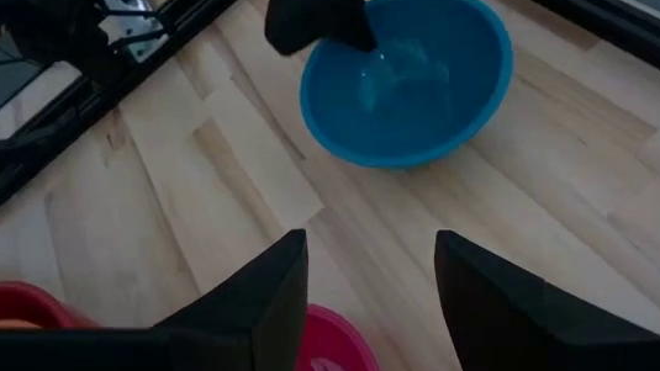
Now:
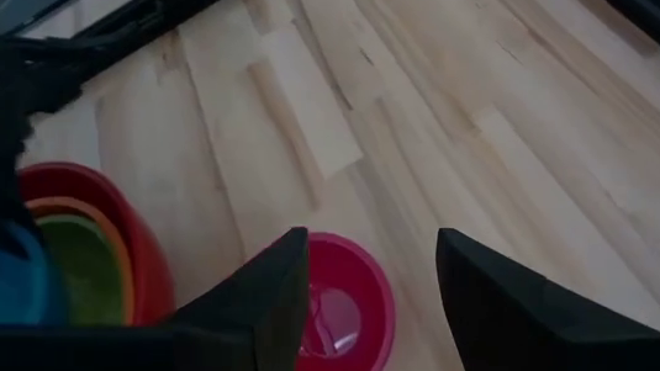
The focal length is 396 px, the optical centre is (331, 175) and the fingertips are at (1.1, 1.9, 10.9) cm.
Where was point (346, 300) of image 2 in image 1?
[333, 367]
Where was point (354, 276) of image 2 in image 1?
[336, 344]
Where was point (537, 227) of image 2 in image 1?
[522, 251]
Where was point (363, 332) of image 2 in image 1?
out of view
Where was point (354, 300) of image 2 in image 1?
[342, 366]
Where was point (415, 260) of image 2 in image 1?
[402, 314]
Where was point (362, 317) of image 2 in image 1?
out of view
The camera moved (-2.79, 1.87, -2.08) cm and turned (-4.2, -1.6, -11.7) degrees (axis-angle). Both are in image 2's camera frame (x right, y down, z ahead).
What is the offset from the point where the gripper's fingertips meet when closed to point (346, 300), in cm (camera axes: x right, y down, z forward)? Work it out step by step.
Same point in image 1: (333, 367)
Lens distortion: small
Without the rotation = (333, 367) rotated by (4.2, 1.6, 11.7) degrees = (309, 330)
Shift in x = 309 − 346 = -37 px
Pixels from centre = 309 − 331 = -22 px
Depth = (focal length × move right − pixels from centre × move ahead) ÷ shift = (396 × (-2.79) − (-22) × (-2.08)) ÷ (-37) = (-1104.84 − 45.76) ÷ (-37) = -1150.6 ÷ (-37) = 31.1 cm
Right of the camera = (x − centre x) × depth ÷ focal length = (346 − 331) × 31.1 ÷ 396 = 1.2 cm
Down from the camera = (y − centre y) × depth ÷ focal length = (300 − 175) × 31.1 ÷ 396 = 9.8 cm
From the fingertips = (right, down, depth) − fingertips = (1.2, 9.8, 31.1) − (1.1, 1.9, 10.9) = (0.1, 7.9, 20.2) cm
Between the fingers? no
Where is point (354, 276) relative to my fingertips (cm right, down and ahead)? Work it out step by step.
Same point in image 1: (336, 344)
Lens distortion: small
Without the rotation = (336, 344) rotated by (4.2, 1.6, 11.7) degrees = (316, 309)
Shift in x = 316 − 354 = -38 px
Pixels from centre = 316 − 331 = -15 px
Depth = (focal length × move right − pixels from centre × move ahead) ÷ shift = (396 × (-2.79) − (-15) × (-2.08)) ÷ (-38) = (-1104.84 − 31.2) ÷ (-38) = -1136.04 ÷ (-38) = 29.9 cm
Right of the camera = (x − centre x) × depth ÷ focal length = (354 − 331) × 29.9 ÷ 396 = 1.7 cm
Down from the camera = (y − centre y) × depth ÷ focal length = (276 − 175) × 29.9 ÷ 396 = 7.6 cm
From the fingertips = (right, down, depth) − fingertips = (1.7, 7.6, 29.9) − (1.1, 1.9, 10.9) = (0.6, 5.7, 19.0) cm
Between the fingers? no
